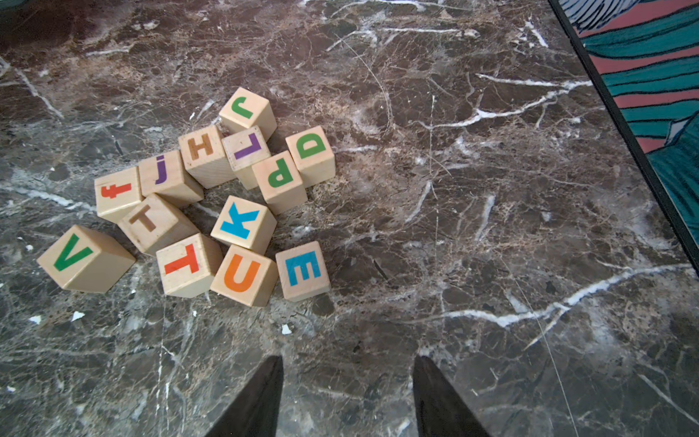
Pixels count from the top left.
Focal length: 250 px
is the gripper right of the green letter at pixel [311, 137]
Write 1 for yes and 0 for no.
1

is the gripper right of the light-wood letter block at pixel [86, 261]
Write 1 for yes and 0 for no.
1

How far up or down in the gripper frame must the TCP shift to be aligned with the green letter at pixel [311, 137]? Tell me briefly.
You need 2.3 in up.

Determine the axial distance between the fingertips and the light-wood letter block at pixel [86, 261]. Tell me briefly.
I'd say 2.6 in.

Is the green letter at pixel [311, 137] beyond where the jaws end up after a 10 in advance along their pointing direction? Write 1 for yes and 0 for no.
0

